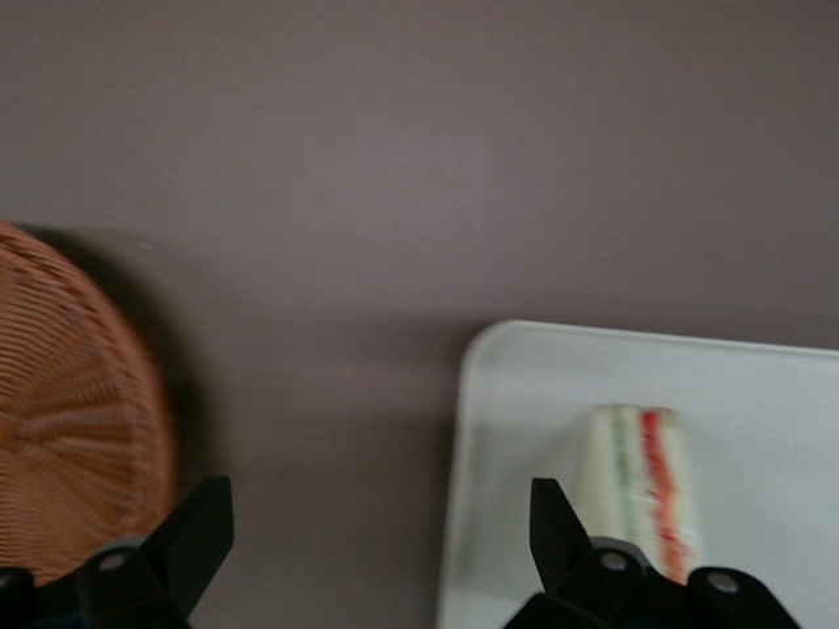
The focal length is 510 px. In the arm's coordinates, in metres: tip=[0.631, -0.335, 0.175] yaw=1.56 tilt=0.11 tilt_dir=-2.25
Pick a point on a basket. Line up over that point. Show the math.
Basket: pixel (85, 438)
Going straight down, the gripper lands at: (426, 376)
Gap right in the image ≈ -0.232 m
Gap up in the image ≈ -0.042 m
Image right, in the arm's axes = (cos(yaw), sin(yaw)) = (cos(1.56), sin(1.56)) = (0.011, 1.000)
Image up, in the arm's axes = (-sin(yaw), cos(yaw)) = (-1.000, 0.011)
Move = gap right × image right + gap up × image up = -0.232 × (0.011, 1.000) + (-0.042) × (-1.000, 0.011) = (0.039, -0.232) m
New position = tip + move = (0.631, -0.335) + (0.039, -0.232) = (0.670, -0.567) m
Distance to move = √(0.039² + (-0.232)²) = 0.235 m
Lined up to begin with (within 0.02 m)? 0.235 ≥ 0.02, so no
